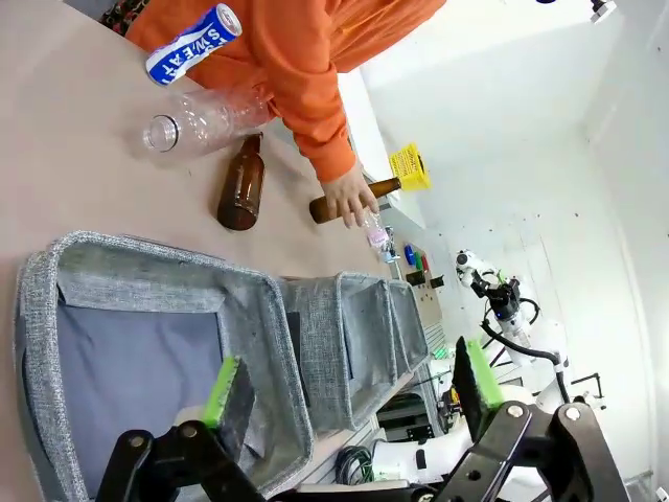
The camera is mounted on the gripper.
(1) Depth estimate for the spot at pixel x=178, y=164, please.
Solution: Roughly 0.44 meters from the viewpoint.
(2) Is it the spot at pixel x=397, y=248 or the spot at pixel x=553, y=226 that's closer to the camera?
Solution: The spot at pixel x=397, y=248, it seems.
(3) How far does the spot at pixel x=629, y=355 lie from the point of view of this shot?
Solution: Somewhere near 2.73 meters.
